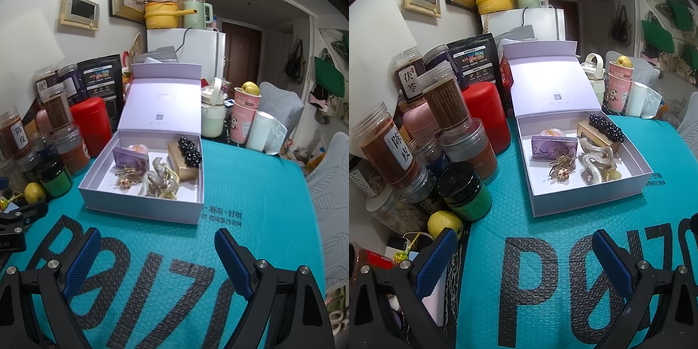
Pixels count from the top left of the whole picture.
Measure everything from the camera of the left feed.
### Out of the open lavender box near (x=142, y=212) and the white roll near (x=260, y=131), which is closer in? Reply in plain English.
The open lavender box, by the look of it.

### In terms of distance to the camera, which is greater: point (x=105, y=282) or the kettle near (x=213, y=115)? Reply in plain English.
That would be the kettle near (x=213, y=115).

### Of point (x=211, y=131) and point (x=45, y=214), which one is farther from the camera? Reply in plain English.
That would be point (x=211, y=131).

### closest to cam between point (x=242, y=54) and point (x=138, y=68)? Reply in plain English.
Point (x=138, y=68) is nearer the lens.

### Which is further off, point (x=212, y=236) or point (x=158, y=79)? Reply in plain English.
Point (x=158, y=79) is the more distant one.

